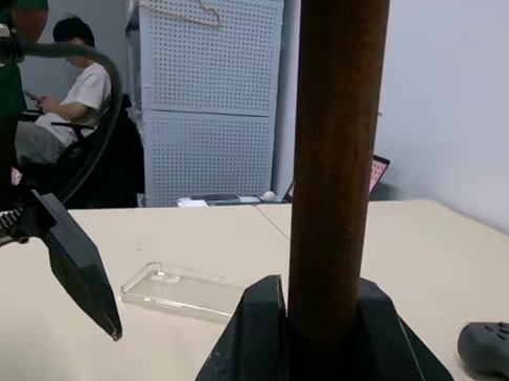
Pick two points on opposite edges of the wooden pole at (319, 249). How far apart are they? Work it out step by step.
Real span ≈ 1.1 cm
Edge pixels: (291, 248), (360, 251)
Span in the image = sqrt((360 - 291)^2 + (251 - 248)^2) = 69 px
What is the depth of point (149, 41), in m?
1.193
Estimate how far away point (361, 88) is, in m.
0.061
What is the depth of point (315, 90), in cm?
6.2
